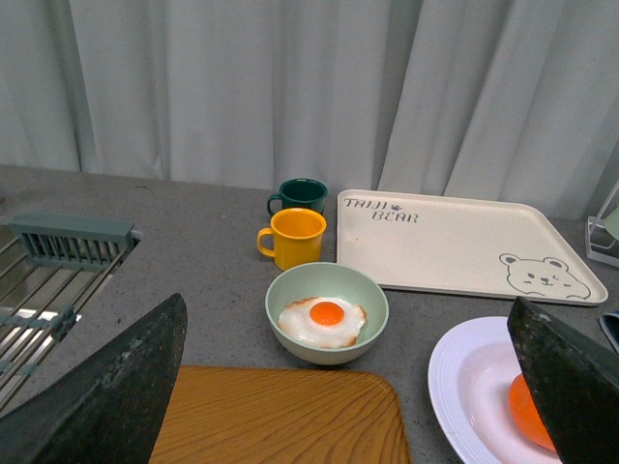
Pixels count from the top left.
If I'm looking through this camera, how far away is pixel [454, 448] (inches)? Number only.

12.5

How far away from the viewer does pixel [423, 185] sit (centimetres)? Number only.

73.2

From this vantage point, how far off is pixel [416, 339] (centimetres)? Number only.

46.0

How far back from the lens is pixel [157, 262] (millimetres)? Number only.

555

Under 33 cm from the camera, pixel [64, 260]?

No

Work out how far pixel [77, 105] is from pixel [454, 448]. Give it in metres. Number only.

0.810

